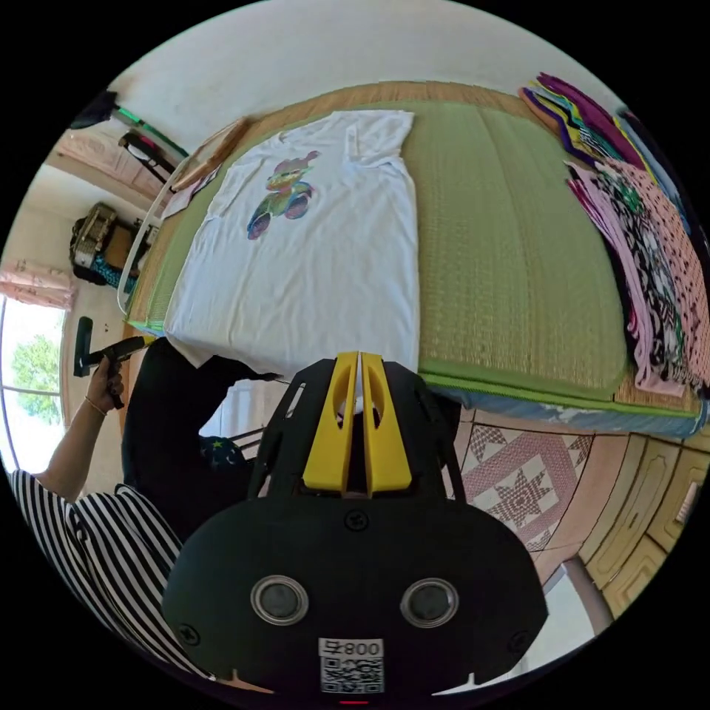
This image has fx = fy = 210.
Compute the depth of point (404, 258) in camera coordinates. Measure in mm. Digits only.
258
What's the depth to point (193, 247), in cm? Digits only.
43.3
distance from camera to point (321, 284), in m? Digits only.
0.288
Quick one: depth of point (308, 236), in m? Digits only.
0.307
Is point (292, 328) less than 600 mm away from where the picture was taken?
Yep
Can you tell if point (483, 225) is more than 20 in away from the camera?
Nope
